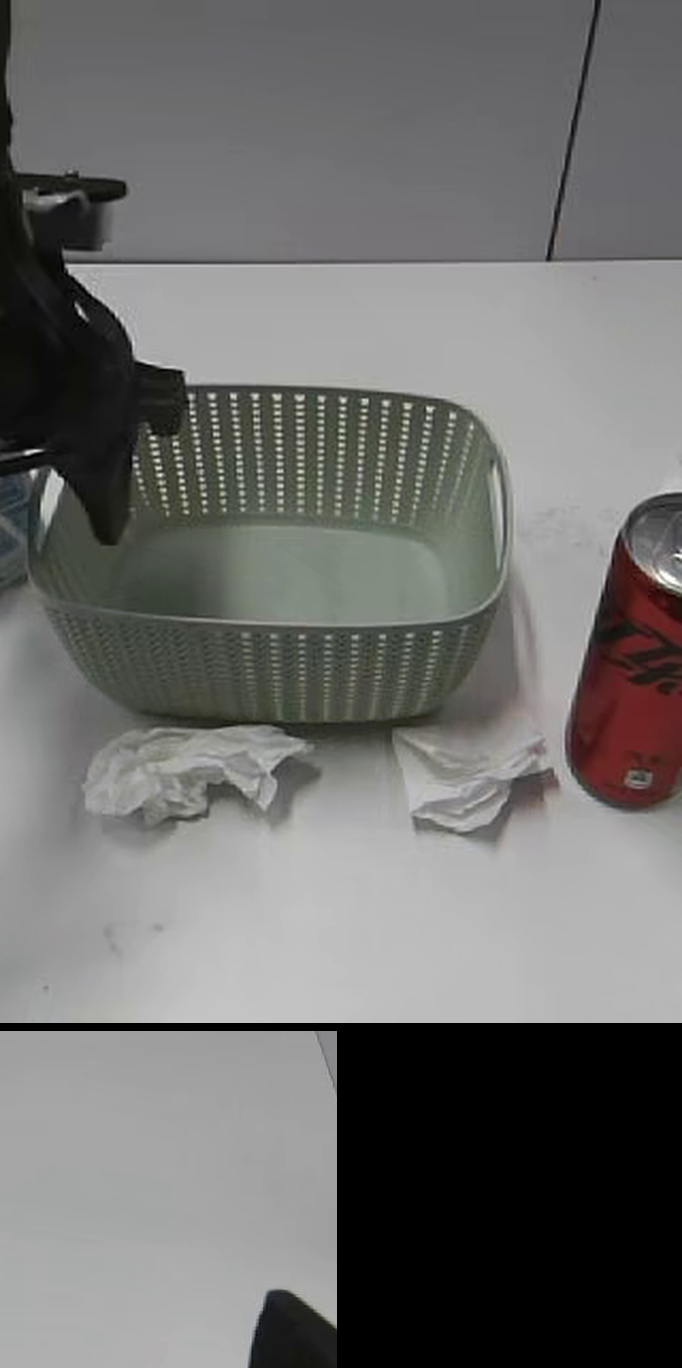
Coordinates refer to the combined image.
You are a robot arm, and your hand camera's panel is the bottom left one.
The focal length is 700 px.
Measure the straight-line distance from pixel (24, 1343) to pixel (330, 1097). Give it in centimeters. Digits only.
31.4
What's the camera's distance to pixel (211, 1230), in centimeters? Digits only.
43.8
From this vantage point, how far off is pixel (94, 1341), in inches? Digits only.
14.5
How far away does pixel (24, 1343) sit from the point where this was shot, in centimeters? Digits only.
35.7
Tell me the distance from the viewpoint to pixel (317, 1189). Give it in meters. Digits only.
0.484
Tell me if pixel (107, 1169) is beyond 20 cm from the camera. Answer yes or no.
yes
